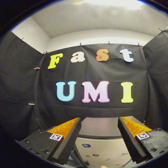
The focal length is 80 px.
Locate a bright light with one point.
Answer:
(116, 3)

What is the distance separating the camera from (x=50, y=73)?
1.230 m

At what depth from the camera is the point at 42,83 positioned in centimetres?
122.7

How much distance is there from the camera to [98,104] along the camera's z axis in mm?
896

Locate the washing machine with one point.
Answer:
[100, 144]

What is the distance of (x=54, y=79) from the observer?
1.169 metres

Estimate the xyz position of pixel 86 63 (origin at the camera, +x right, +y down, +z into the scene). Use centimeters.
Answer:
(2.0, -33.5, 109.0)

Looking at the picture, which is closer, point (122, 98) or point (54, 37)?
point (122, 98)

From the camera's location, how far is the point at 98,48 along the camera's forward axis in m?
1.116

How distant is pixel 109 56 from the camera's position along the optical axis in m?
1.015

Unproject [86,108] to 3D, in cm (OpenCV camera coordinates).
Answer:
(2.7, 35.8, 92.1)

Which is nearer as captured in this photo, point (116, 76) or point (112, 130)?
point (112, 130)

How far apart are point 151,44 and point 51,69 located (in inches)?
65.60

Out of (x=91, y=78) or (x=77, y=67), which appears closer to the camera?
(x=91, y=78)

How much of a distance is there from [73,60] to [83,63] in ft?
0.649

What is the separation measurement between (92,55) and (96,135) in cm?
113.7

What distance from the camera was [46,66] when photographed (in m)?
1.320

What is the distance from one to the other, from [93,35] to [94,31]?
0.308 metres

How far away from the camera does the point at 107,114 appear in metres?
0.827
